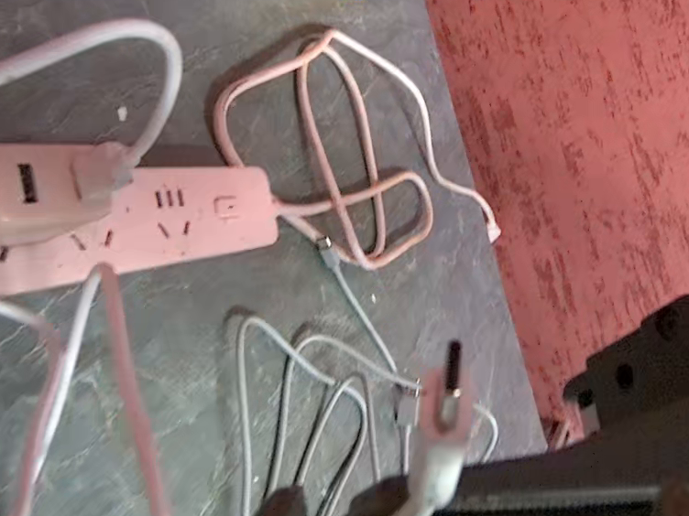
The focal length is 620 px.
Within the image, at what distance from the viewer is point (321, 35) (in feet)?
1.69

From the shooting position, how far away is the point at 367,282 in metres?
0.51

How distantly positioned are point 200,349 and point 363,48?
29.3cm

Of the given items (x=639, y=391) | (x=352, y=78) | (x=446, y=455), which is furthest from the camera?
(x=352, y=78)

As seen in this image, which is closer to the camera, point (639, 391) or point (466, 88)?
point (639, 391)

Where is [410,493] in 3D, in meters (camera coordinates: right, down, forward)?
(0.012, 0.035, 0.106)

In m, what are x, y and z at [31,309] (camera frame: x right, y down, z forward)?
(-0.126, 0.017, 0.300)

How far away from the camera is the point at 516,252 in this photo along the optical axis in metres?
0.80

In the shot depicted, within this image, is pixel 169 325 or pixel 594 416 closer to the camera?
pixel 594 416

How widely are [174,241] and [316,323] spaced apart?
146mm

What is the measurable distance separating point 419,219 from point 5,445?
381 mm

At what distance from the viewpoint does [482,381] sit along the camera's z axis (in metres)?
0.64

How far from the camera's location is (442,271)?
0.62 metres

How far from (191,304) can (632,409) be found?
10.14 inches

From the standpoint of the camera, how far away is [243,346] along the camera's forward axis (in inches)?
14.79

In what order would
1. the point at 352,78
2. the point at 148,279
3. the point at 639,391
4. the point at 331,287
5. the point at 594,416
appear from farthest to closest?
the point at 352,78, the point at 331,287, the point at 148,279, the point at 594,416, the point at 639,391

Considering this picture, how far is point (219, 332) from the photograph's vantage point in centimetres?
37.8

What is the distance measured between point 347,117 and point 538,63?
0.34 metres

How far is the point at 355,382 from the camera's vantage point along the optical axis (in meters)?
0.47

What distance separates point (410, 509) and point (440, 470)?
0.040ft

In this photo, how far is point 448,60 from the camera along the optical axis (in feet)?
2.60

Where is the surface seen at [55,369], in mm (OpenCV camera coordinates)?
(-114, 40, 296)

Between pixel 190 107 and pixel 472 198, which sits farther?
pixel 472 198
